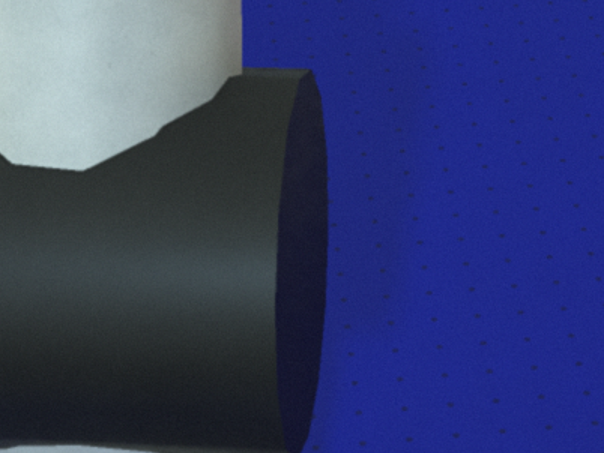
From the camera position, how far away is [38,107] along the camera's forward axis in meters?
0.490

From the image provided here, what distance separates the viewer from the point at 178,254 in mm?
483

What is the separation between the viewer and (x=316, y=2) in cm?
101.1

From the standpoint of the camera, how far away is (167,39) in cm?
49.1

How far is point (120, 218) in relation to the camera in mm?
485
